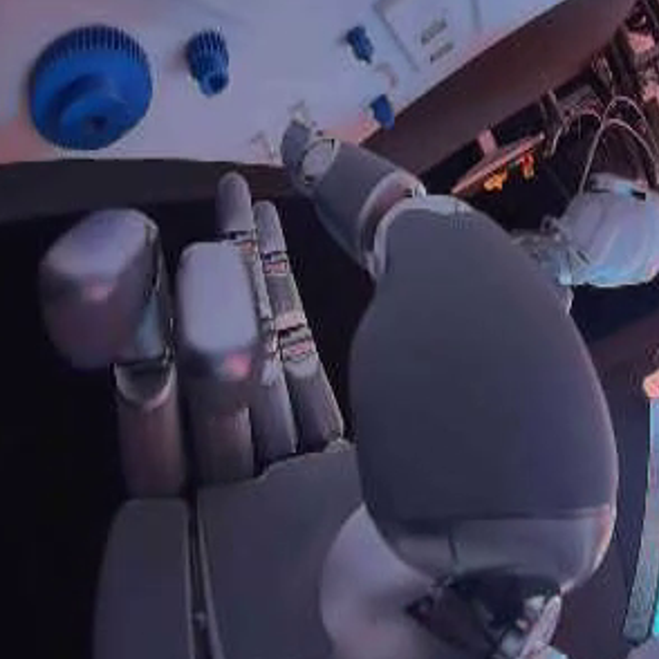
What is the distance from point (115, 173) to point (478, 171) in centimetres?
164.9

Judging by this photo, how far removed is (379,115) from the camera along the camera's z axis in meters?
0.265

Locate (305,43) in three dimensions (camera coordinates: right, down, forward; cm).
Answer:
(-1.7, -14.4, 15.4)

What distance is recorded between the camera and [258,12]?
11.8 centimetres

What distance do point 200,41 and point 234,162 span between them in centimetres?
13.9

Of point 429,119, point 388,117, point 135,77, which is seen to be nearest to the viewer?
point 135,77

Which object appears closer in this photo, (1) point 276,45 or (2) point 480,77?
(1) point 276,45

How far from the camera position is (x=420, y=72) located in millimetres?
242

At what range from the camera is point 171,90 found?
13.8 centimetres

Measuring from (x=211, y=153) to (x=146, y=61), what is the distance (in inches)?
4.37

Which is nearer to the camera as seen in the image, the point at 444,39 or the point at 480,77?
the point at 444,39

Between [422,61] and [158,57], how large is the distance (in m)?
0.219

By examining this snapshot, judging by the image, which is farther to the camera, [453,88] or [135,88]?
[453,88]

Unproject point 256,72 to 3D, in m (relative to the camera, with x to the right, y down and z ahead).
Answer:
(-0.049, -0.130, 0.160)

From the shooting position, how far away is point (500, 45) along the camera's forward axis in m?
0.235

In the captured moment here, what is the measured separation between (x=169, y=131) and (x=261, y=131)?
8.1cm

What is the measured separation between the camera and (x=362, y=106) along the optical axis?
0.263 meters

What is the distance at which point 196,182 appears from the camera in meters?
0.253

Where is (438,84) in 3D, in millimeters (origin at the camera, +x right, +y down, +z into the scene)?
(123, -221, 279)

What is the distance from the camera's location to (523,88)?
0.393m

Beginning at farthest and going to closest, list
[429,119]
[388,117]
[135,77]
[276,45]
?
[429,119], [388,117], [276,45], [135,77]

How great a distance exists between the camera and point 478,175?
1.390 metres

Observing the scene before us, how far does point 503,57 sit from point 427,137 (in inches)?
7.24
